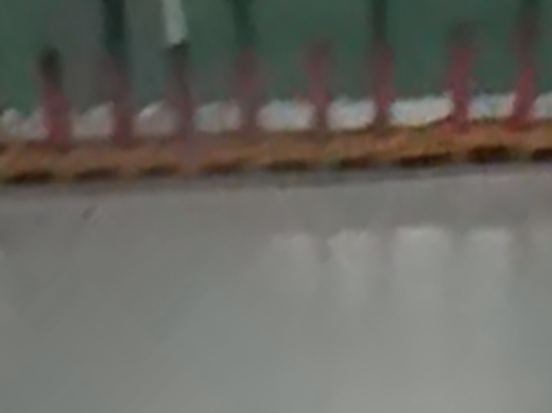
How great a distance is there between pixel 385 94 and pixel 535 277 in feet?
0.664

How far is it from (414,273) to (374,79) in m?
0.159

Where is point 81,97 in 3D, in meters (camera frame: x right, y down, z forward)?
(-0.153, -0.086, 1.242)

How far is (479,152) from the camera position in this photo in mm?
1237

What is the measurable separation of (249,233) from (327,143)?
0.310 feet

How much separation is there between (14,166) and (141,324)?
0.155 meters

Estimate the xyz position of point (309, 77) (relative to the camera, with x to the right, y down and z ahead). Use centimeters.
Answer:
(2.7, -10.2, 121.5)

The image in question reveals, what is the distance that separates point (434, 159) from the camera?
1.234m

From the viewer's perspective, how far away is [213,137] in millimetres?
1229

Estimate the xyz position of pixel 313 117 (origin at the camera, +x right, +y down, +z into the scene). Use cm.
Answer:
(3.1, -7.2, 123.6)

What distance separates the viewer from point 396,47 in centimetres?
120.8

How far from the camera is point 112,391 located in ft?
3.933

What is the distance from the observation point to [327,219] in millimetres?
1205

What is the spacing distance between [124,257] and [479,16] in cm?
33.5

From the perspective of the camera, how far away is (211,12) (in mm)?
1161

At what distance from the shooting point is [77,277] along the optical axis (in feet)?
3.943

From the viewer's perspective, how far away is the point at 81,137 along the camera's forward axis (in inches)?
47.34

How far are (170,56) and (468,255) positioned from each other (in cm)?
27.2
